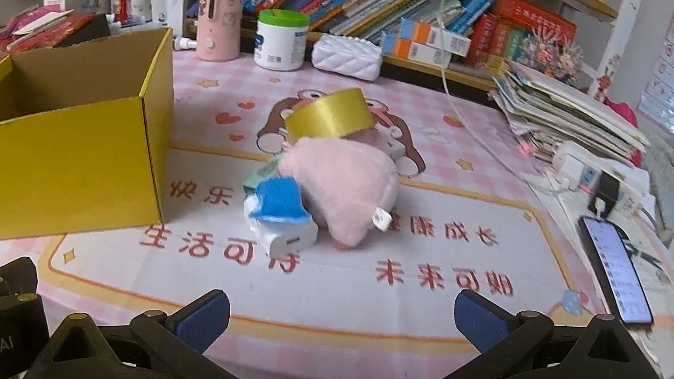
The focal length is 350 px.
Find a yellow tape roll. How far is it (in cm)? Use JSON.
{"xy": [329, 117], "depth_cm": 32.2}
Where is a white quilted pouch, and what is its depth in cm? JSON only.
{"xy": [348, 56], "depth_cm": 57.7}
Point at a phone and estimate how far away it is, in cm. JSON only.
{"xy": [617, 269], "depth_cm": 31.3}
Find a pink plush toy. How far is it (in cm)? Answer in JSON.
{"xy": [348, 185], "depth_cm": 26.7}
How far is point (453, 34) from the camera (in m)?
0.62
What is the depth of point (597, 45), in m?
0.59
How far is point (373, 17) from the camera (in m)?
0.65
